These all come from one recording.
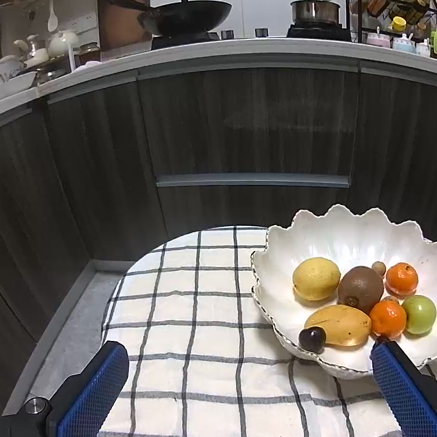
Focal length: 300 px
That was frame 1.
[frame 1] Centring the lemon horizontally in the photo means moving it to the left.
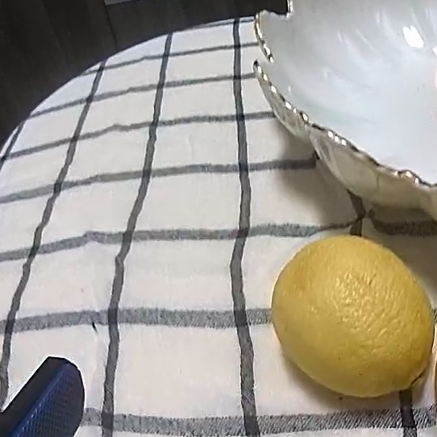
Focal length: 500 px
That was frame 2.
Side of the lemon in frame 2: right.
